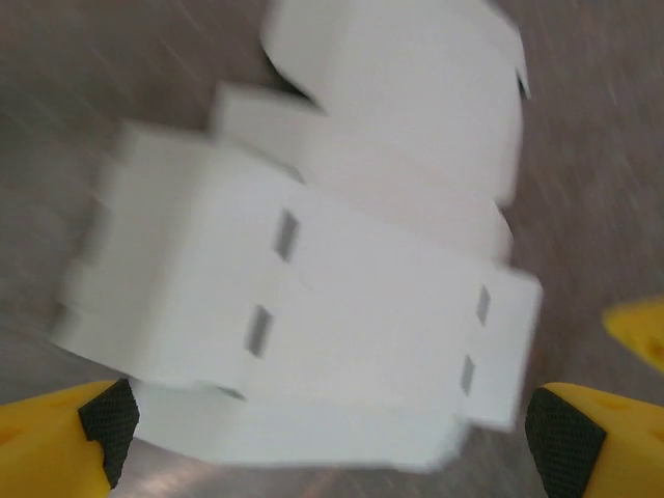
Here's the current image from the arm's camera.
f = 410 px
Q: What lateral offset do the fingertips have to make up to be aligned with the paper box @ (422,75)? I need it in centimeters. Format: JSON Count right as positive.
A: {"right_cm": 5.2}
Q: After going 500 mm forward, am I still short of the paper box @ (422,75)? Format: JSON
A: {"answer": false}
